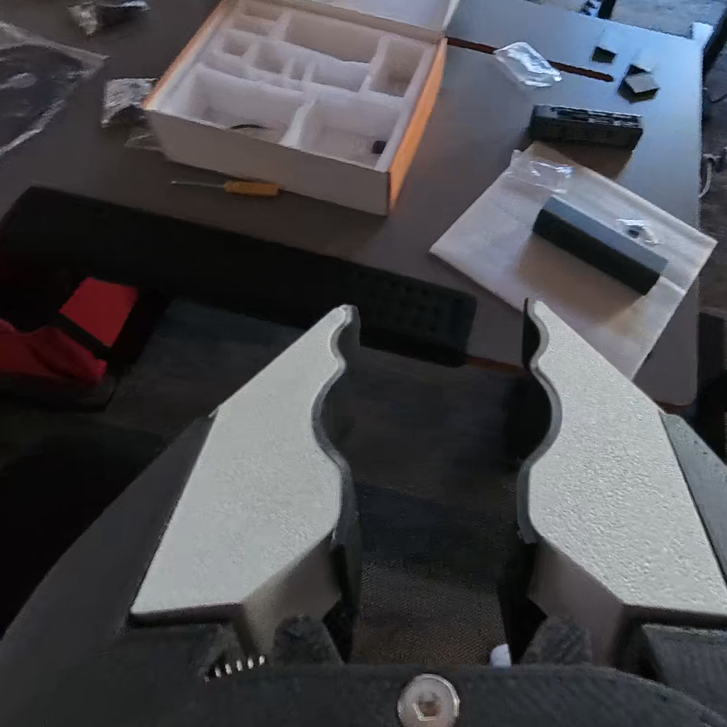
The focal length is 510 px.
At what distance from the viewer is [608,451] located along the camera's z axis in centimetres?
7.9

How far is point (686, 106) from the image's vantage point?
0.782m

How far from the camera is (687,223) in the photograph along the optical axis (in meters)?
0.681

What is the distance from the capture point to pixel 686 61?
82.9cm

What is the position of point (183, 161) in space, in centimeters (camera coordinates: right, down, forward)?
(-24.3, -28.5, 75.7)

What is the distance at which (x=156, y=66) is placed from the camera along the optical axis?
853 millimetres

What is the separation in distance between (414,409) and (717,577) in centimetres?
127.9

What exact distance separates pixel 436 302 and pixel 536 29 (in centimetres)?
62.7

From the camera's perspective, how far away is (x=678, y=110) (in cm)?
77.8

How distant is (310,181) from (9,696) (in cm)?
70.0

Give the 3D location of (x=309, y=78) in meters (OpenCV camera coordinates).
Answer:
(-0.070, -0.408, 0.739)

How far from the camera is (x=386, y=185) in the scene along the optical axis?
657 millimetres

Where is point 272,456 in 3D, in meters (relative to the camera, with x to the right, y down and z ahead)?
(-0.014, 0.015, 0.088)

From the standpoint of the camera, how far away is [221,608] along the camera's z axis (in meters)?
0.067

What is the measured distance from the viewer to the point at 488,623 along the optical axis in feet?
3.661
